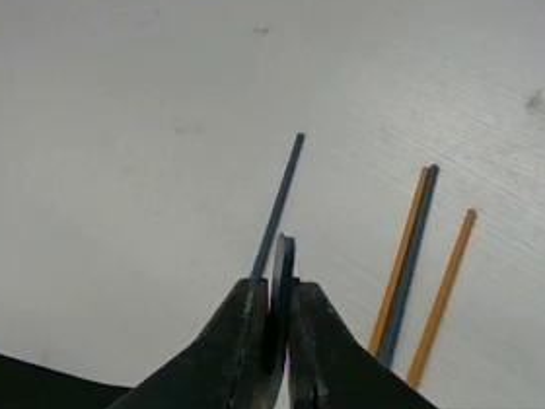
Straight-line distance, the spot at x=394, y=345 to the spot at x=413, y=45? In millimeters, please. 184 mm
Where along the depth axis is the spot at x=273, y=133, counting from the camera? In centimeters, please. 49.9 cm
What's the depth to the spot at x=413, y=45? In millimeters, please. 473 mm
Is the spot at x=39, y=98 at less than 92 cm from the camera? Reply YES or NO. YES
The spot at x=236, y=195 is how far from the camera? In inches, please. 19.6 in
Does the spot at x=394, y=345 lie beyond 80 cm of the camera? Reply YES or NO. NO
